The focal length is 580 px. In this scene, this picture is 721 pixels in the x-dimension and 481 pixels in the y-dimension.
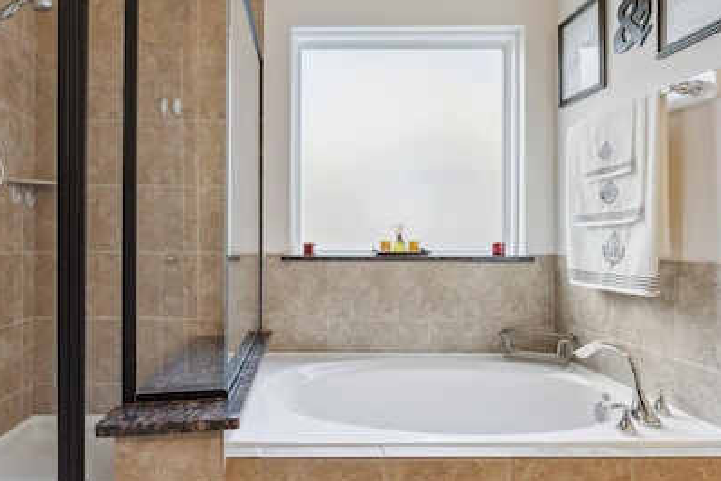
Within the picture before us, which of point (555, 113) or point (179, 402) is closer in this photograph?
point (179, 402)

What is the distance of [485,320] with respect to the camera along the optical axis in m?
2.68

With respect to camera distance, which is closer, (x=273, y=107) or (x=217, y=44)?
(x=217, y=44)

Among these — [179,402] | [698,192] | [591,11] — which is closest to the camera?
[179,402]

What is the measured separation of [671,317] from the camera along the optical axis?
1943mm

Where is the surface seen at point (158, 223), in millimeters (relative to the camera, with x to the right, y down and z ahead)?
(-557, -47, 1553)

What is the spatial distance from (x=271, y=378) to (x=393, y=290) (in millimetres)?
742

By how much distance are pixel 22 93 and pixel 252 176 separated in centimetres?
84

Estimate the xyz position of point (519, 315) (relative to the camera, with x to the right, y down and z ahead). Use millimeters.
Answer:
(698, 336, 2695)

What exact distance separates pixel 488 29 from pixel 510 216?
0.85 metres

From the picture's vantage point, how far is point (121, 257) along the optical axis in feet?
5.02

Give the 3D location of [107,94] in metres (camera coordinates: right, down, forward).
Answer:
(-0.69, -0.40, 1.54)

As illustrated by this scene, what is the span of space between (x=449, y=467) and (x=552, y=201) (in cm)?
160

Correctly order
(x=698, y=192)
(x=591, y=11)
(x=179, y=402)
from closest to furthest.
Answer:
(x=179, y=402)
(x=698, y=192)
(x=591, y=11)

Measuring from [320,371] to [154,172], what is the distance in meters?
1.14

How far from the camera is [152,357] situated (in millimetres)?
1551

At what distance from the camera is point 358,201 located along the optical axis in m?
2.77

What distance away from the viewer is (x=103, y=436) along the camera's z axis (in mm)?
1369

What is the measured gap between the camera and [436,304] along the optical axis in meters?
2.66

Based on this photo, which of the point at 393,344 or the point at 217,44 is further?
the point at 393,344

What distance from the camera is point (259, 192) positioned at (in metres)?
2.45

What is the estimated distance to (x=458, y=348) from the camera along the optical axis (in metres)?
2.67

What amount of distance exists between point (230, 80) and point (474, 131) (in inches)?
56.4
